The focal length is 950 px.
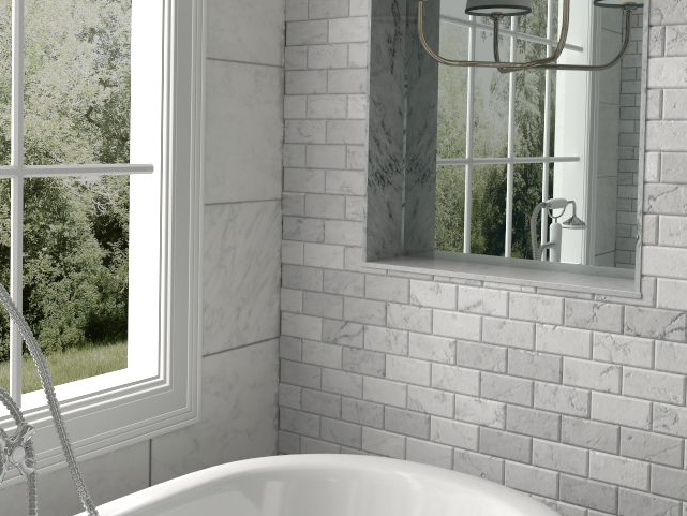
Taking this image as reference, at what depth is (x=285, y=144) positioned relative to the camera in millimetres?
2611

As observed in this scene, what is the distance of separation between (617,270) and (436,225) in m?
0.49

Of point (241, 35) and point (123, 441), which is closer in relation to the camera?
point (123, 441)

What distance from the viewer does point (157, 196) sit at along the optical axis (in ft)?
7.38

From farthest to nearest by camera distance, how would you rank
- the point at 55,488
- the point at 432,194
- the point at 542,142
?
the point at 432,194 → the point at 542,142 → the point at 55,488

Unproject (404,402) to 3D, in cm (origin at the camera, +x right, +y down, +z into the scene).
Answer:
(15, 37, 248)

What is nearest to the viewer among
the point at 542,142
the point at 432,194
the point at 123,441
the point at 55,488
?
the point at 55,488

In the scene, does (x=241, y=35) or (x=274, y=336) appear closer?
(x=241, y=35)

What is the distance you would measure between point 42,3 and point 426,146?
6.34 meters

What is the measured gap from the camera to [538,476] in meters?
2.29

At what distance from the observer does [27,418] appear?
6.46ft

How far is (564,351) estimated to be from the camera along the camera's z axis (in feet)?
7.30

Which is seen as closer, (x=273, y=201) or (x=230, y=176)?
(x=230, y=176)

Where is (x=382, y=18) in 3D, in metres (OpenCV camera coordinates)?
(0.10, -0.63, 2.46)

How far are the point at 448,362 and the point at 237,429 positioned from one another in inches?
23.6

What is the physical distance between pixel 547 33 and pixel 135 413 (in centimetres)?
136

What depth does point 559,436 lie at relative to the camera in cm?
226

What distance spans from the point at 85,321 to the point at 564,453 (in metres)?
7.07

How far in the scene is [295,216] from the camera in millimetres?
2619

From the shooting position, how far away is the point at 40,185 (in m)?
8.11

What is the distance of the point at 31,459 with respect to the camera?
1.66m

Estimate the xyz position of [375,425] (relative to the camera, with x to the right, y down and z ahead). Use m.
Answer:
(0.08, 0.43, 2.53)

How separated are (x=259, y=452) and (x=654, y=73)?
142 centimetres
